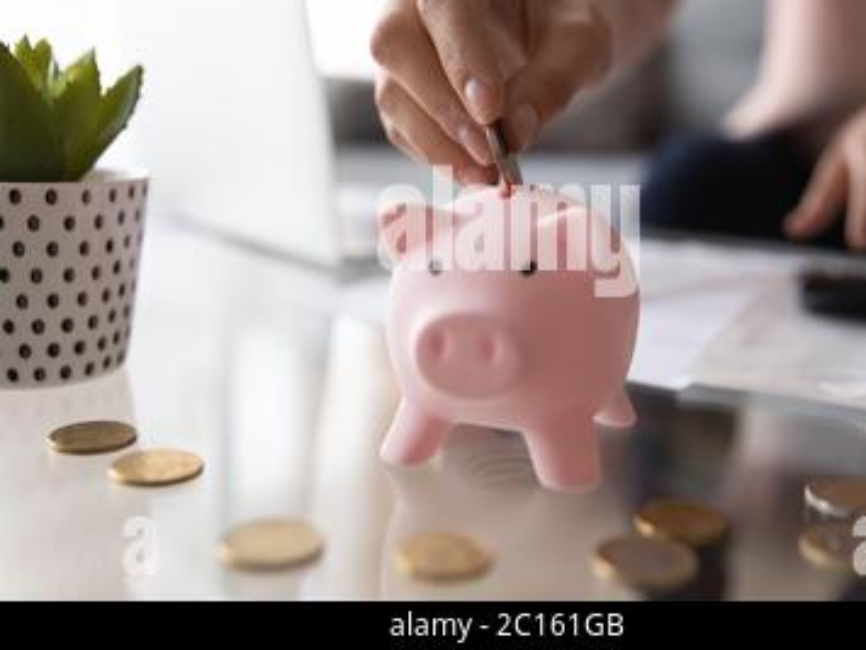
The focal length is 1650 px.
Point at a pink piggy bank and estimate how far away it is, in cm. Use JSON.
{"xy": [509, 327], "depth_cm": 49.3}
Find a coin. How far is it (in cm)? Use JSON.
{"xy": [271, 544], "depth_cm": 47.1}
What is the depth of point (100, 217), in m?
0.591
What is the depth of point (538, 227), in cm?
50.4
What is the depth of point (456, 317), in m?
0.491
